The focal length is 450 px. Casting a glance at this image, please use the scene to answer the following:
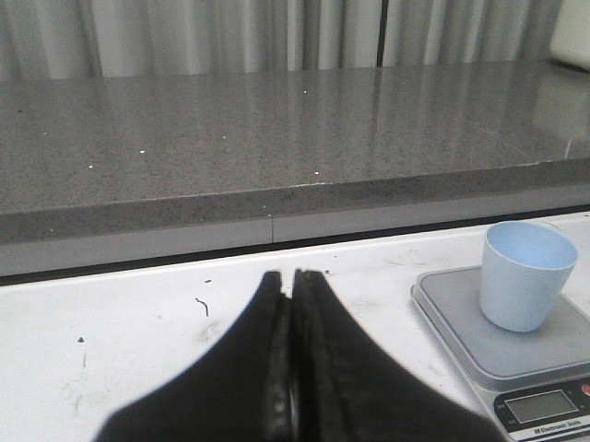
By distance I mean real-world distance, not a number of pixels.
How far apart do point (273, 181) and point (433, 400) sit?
1.673ft

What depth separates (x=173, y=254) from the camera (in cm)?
57.8

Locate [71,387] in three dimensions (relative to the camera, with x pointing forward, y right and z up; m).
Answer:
(0.413, -0.203, -0.169)

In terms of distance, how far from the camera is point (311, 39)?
1.147 m

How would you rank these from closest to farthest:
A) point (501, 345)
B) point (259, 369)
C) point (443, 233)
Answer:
point (259, 369), point (501, 345), point (443, 233)

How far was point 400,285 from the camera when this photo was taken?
0.540 meters

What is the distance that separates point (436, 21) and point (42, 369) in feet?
3.700

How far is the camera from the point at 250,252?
2.033ft

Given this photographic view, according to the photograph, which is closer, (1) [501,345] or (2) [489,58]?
(1) [501,345]

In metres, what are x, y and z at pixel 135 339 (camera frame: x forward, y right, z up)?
(0.466, -0.164, -0.142)

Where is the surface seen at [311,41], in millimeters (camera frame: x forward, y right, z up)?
(1150, 39, 403)

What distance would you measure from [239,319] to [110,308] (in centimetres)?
46.5

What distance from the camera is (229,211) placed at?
55.8cm

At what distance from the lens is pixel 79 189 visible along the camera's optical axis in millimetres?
552

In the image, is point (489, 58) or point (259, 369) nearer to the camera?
point (259, 369)

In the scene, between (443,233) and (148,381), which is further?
(443,233)

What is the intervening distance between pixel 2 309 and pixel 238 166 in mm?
317

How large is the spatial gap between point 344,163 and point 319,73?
555 millimetres

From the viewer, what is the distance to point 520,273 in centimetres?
38.0

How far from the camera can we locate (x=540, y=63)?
3.944ft

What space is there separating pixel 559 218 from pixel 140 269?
60.2cm

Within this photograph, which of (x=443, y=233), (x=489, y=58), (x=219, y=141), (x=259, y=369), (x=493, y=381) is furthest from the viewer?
(x=489, y=58)

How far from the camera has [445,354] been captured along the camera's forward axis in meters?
0.444
